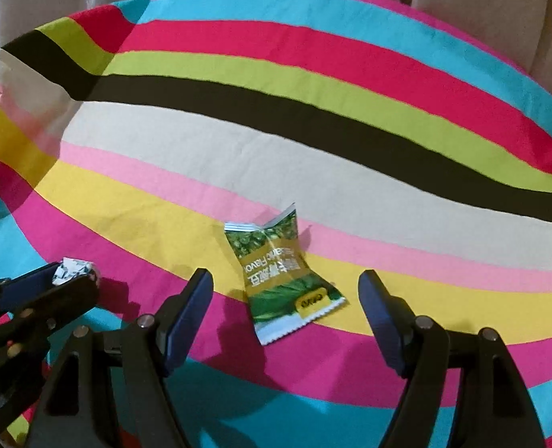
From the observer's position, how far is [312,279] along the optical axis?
0.128 metres

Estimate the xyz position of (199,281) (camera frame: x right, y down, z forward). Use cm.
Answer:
(-3.3, 2.5, 10.1)

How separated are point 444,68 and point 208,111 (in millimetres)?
257

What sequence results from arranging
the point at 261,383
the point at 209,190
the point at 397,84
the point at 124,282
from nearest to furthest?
the point at 261,383 < the point at 124,282 < the point at 209,190 < the point at 397,84

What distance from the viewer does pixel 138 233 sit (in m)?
0.144

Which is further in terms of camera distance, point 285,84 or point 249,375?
point 285,84

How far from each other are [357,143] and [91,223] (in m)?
0.216

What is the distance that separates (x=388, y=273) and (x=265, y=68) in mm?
208

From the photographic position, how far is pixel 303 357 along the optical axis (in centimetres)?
11.2

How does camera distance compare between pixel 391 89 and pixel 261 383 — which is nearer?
pixel 261 383

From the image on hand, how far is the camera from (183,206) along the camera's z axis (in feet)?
0.522

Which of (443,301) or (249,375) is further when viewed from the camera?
(443,301)

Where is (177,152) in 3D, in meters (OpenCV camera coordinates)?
(-0.078, -0.056, 0.179)

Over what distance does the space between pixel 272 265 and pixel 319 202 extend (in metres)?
0.063

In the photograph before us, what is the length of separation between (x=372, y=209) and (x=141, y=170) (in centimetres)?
17.6

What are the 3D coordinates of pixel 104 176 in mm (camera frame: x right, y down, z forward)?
(-141, -37, 165)

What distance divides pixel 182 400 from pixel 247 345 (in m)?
0.046

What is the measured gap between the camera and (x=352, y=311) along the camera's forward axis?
0.127 m

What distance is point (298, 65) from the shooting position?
205 millimetres

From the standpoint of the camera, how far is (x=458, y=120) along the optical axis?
0.618 feet

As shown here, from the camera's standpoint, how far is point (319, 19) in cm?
20.2

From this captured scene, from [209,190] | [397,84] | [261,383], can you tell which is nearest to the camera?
[261,383]

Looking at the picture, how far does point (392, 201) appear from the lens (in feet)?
0.553
